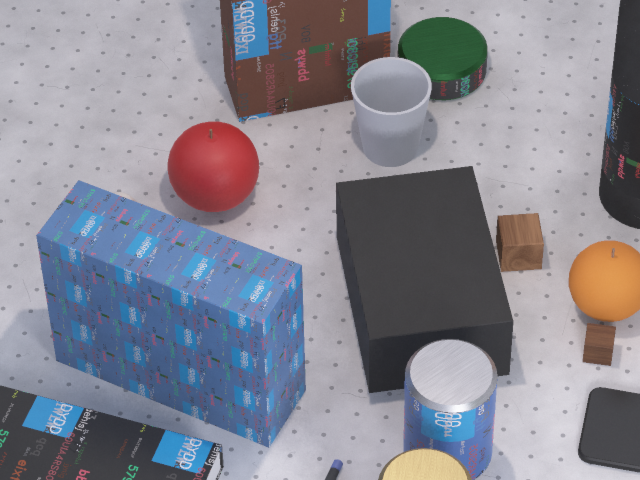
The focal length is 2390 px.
Taking 1 m as the threshold, is the cube @ x=519, y=242 beyond it from the camera?
Yes

camera to the box @ x=174, y=312 distance pls
Report lengths in meters.
1.92 m

Checking: how far is the can @ x=451, y=402 from my camera right now, in meters?
1.89 m

In terms of distance to the camera, which is greater: the cup @ x=391, y=108 or the surface at x=449, y=390?
The cup @ x=391, y=108

Need depth of the surface at x=639, y=391 from the camera. Report lengths in meters.
2.03 m

Depth to the surface at x=222, y=93, please. Report lengths in meters.
2.27 m

Work out how far the surface at x=105, y=423 is from the camera's viewpoint. Report lengths in meters.
1.98 m

I'd like the distance from the camera to the surface at x=22, y=80. Report lengths in meters.
2.28 m

